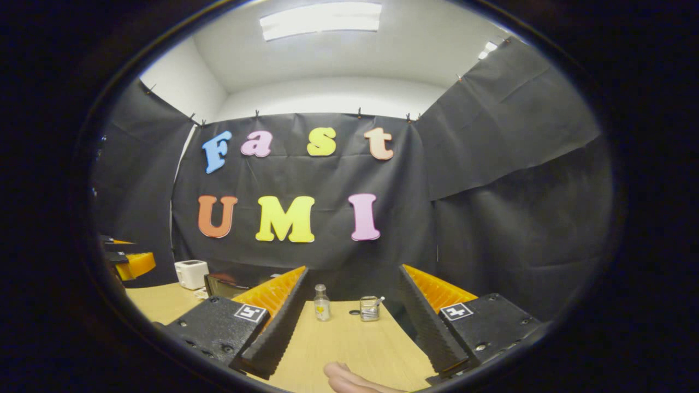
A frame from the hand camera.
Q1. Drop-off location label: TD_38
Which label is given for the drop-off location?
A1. The drop-off location label is TD_38.

Q2. In this picture, how far from the camera is the spot at pixel <215, 162>?
A2. 955 mm

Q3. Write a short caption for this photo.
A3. Gripper view of a tabletop and colourful wall letters

Q4. Depth reading at the spot at <321, 303>?
A4. 556 mm

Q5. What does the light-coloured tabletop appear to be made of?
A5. It appears to be made of wood or a wood-look laminate.

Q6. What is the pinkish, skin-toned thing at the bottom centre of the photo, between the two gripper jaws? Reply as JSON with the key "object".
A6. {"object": "hand"}

Q7. Can you measure the spot at pixel <215, 162> to the spot at <321, 303>?
A7. 1207 mm

